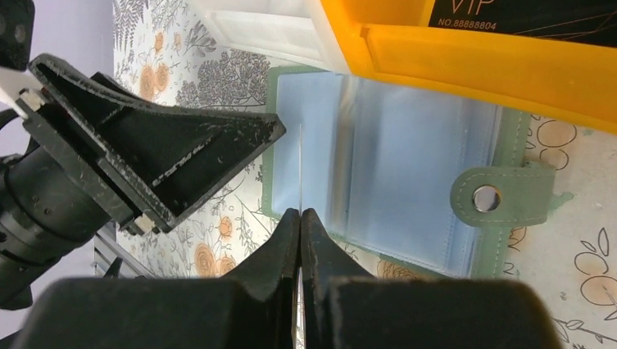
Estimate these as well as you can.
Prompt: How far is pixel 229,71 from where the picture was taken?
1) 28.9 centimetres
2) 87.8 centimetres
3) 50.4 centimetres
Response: 1

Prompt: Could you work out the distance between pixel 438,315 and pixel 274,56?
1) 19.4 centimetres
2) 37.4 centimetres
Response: 1

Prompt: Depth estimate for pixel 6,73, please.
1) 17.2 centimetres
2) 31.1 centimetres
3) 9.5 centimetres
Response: 1

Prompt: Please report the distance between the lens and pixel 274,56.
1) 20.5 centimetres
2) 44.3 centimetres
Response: 1

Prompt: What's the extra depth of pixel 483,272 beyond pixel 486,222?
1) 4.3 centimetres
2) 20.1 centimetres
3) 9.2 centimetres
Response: 1

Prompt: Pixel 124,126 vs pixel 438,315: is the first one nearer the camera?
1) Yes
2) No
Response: 2

